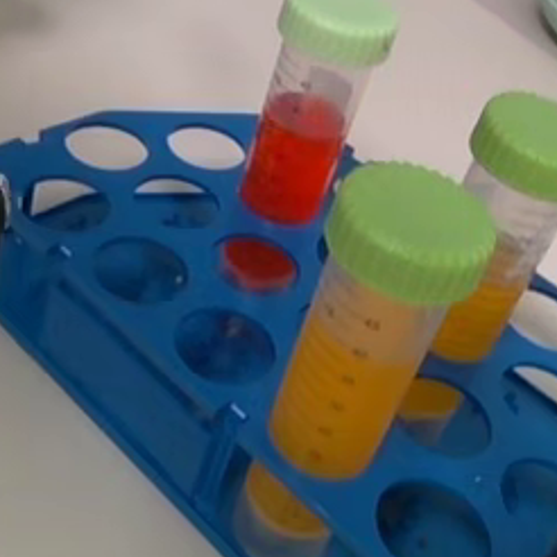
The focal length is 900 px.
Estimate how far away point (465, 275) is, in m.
0.17
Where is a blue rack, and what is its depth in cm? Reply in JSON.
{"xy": [118, 295], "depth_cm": 26.2}
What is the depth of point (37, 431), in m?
0.26
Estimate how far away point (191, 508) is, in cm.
24.6
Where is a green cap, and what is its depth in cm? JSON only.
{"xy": [410, 234], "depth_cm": 17.7}
